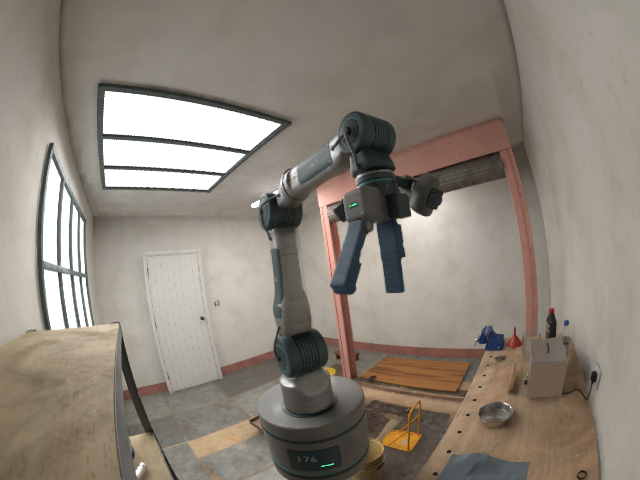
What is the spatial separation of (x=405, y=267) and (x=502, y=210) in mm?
1578

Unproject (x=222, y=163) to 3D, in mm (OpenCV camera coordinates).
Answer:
(-861, -675, 2034)

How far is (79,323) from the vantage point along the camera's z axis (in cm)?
112.2

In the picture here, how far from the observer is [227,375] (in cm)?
341.9

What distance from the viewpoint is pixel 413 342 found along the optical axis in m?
3.347

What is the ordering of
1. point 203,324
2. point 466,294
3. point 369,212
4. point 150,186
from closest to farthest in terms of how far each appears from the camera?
point 369,212
point 150,186
point 466,294
point 203,324

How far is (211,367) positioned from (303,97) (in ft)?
12.196

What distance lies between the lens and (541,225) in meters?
2.098

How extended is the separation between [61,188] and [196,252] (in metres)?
2.589

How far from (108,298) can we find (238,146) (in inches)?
108.67

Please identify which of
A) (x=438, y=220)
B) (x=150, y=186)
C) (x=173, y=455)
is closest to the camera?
(x=173, y=455)

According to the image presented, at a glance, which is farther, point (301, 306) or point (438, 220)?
point (438, 220)

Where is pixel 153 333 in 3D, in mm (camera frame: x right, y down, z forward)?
(-2351, 1320, 2833)

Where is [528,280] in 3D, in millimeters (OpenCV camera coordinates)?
(1693, 329, 1527)

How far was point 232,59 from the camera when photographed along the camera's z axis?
0.912 metres

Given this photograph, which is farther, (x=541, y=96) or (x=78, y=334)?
(x=541, y=96)

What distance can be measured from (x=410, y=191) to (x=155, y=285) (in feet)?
11.673

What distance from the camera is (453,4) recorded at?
2.040 ft

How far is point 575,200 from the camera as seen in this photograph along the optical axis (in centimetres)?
76.3

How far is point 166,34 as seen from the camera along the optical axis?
25.15 inches

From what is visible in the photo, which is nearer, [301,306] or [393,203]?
[393,203]

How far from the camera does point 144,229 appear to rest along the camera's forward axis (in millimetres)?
2999

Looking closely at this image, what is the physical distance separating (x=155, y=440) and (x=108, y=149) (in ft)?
5.905
